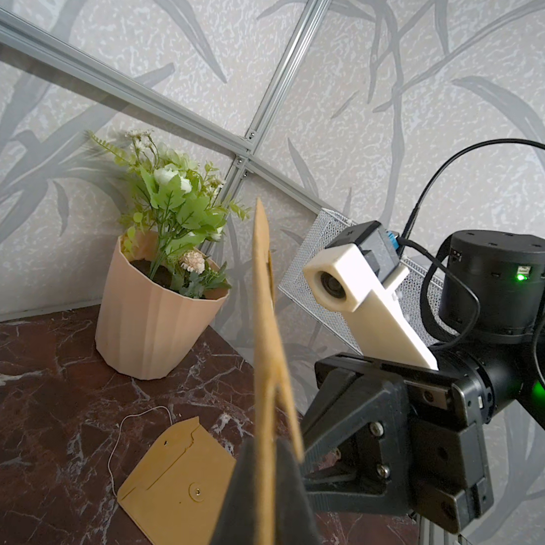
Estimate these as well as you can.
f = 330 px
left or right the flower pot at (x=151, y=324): left
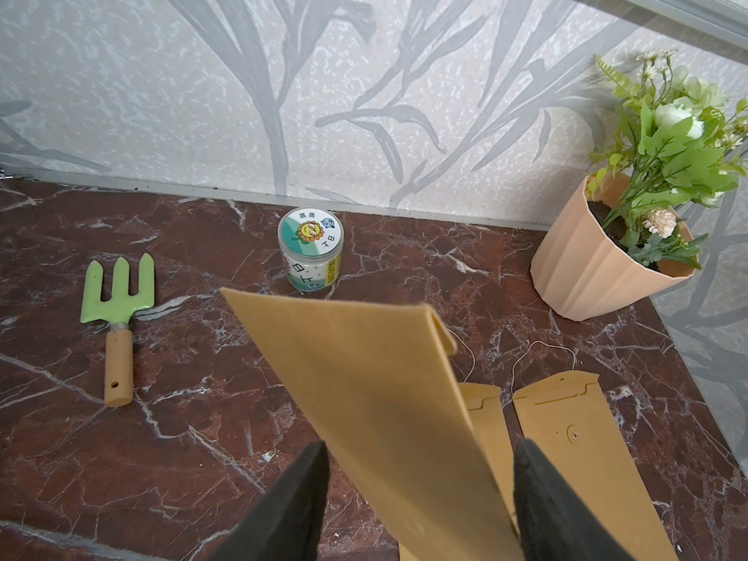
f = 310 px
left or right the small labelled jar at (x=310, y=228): left
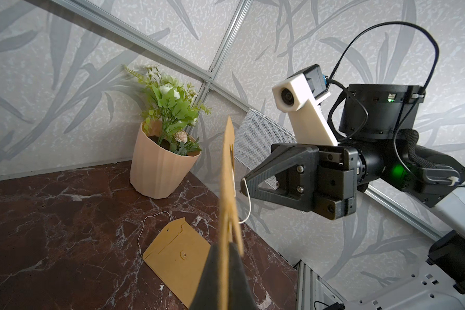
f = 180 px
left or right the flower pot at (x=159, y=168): left
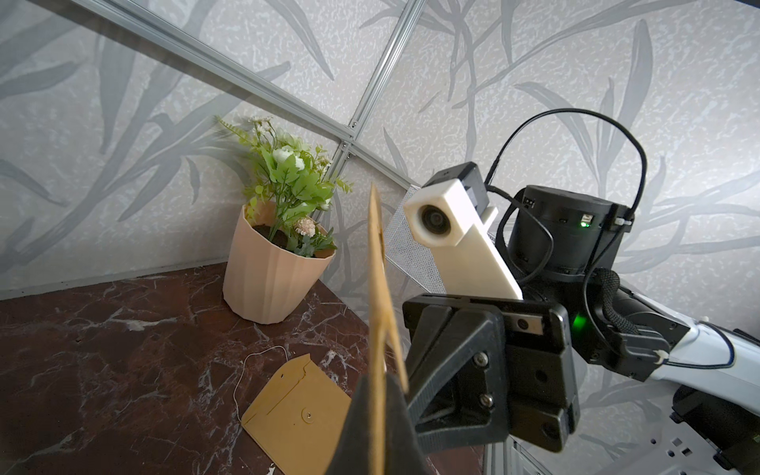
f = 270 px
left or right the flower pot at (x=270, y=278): left
